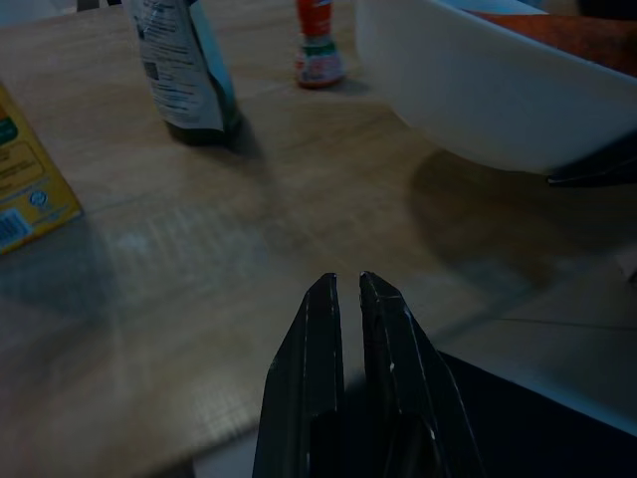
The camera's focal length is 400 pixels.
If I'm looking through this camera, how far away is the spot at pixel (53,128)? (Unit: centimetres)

30.6 cm

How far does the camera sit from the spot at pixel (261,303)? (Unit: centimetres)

17.9 cm

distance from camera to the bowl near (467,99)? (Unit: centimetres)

14.3 cm

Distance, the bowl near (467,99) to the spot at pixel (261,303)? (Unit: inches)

4.6 in

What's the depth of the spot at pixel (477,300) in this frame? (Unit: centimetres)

17.4 cm

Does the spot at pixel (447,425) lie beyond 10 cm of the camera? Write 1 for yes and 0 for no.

0

